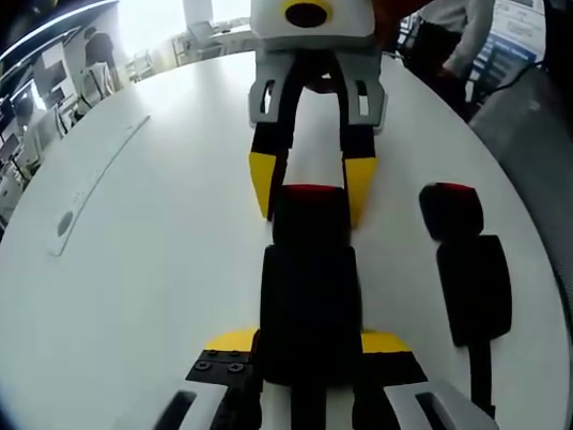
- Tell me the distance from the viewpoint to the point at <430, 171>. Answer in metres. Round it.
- About 0.20 metres.
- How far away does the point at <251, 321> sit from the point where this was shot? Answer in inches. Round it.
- The camera is 5 inches from the point at <251, 321>.
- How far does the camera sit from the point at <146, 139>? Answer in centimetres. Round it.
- Close to 29 centimetres.
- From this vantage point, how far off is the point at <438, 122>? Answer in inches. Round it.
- 11 inches, roughly.
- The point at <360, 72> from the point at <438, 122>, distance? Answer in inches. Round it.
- Approximately 9 inches.
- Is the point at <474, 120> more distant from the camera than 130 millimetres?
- yes
